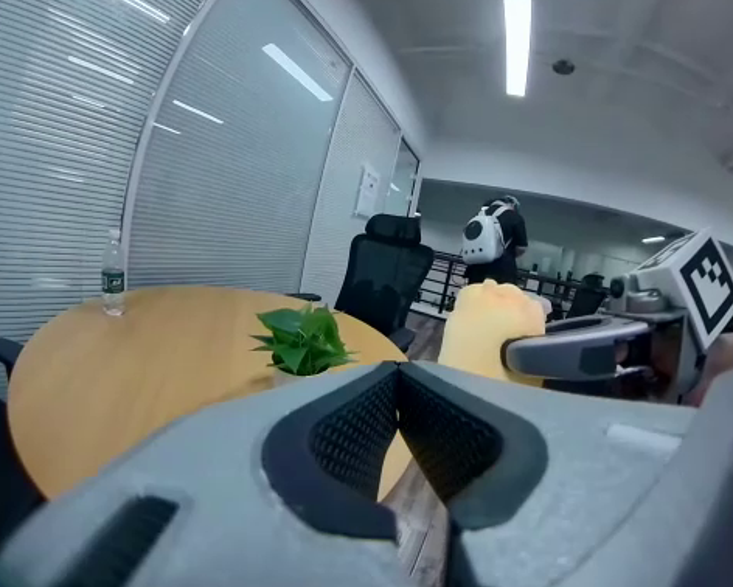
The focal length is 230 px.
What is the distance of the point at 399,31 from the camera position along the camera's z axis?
1433 mm

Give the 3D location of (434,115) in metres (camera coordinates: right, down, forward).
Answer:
(0.993, -2.720, 2.850)

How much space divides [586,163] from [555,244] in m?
1.386

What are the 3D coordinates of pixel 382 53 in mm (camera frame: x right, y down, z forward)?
(81, -2265, 1528)

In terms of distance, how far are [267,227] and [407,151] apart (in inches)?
93.39

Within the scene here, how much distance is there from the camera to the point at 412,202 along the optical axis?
3.306m

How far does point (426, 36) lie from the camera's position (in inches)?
55.76

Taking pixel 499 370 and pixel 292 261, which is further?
pixel 292 261

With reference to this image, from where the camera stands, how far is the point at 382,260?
1.312 metres

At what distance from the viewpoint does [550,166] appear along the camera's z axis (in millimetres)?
2355

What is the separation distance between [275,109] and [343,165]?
0.751 meters

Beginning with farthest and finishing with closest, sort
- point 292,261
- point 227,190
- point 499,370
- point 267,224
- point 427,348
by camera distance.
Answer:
point 427,348 → point 292,261 → point 267,224 → point 227,190 → point 499,370

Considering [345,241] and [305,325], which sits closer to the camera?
[305,325]

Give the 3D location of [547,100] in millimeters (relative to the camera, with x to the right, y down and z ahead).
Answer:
(2227, -2341, 1760)

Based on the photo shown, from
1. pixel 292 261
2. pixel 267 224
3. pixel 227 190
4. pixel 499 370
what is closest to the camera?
pixel 499 370

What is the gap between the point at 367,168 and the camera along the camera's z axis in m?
1.995

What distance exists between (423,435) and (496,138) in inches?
152.85

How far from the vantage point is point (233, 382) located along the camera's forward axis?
0.471 m

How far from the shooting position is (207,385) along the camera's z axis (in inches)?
17.17

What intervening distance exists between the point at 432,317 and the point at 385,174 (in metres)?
2.277

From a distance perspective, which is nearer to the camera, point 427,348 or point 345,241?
point 345,241

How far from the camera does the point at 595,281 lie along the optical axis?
1.858 m

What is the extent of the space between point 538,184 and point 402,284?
2896 millimetres
